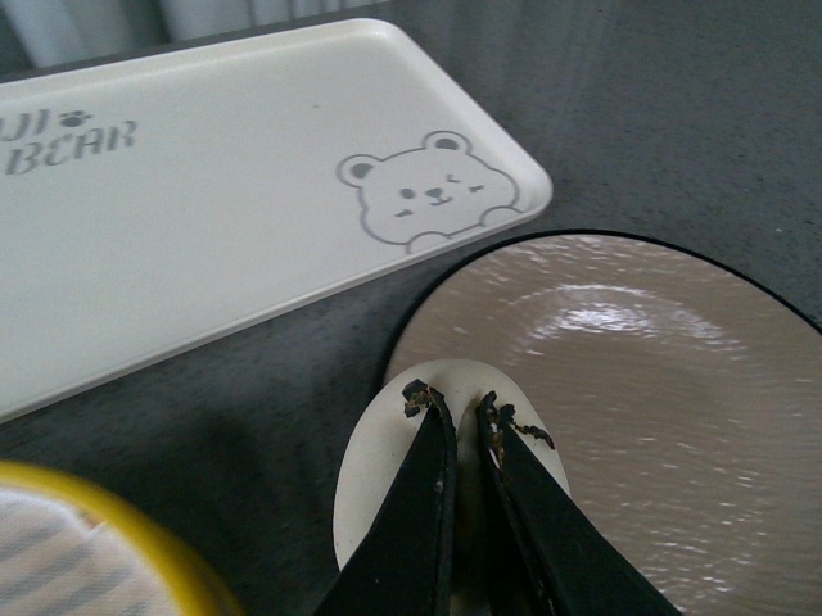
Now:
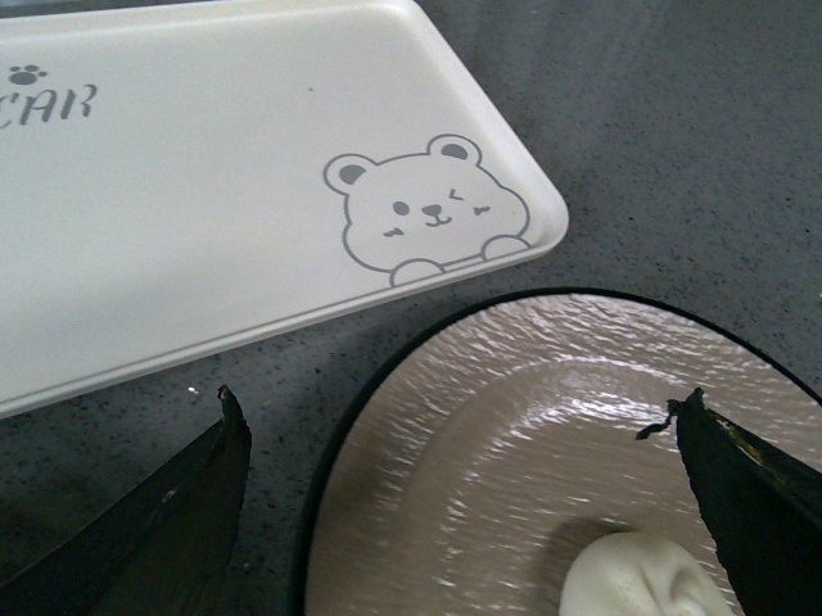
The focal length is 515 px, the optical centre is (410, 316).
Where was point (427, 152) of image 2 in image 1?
[422, 147]
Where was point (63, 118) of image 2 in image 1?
[111, 150]
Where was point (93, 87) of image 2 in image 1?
[131, 123]
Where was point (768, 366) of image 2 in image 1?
[729, 274]
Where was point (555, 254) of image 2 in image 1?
[544, 218]
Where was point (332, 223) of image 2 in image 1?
[350, 211]
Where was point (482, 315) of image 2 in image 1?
[489, 256]
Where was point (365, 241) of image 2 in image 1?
[381, 222]
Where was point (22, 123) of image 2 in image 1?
[77, 158]
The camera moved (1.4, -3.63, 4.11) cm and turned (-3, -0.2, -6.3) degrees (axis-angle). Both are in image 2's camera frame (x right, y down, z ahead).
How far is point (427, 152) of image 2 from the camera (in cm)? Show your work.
In image 1: (422, 147)
Lens distortion: small
Without the rotation = (422, 147) rotated by (3, 0.2, 6.3) degrees = (444, 119)
Shift in y = 119 - 152 = -33 px
Pixels from centre = 119 - 316 = -197 px
Depth = (focal length * move down - pixels from centre * move ahead) / shift = (515 * (-3.63) - (-197) * 4.11) / (-33) = (-1869.45 - (-809.67)) / (-33) = -1059.78 / (-33) = 32.1 cm
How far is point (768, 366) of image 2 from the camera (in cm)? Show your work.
In image 1: (729, 274)
Lens distortion: small
Without the rotation = (729, 274) rotated by (3, 0.2, 6.3) degrees = (737, 282)
Shift in y = 282 - 366 = -84 px
Pixels from centre = 282 - 316 = -34 px
Depth = (focal length * move down - pixels from centre * move ahead) / shift = (515 * (-3.63) - (-34) * 4.11) / (-84) = (-1869.45 - (-139.74)) / (-84) = -1729.71 / (-84) = 20.6 cm
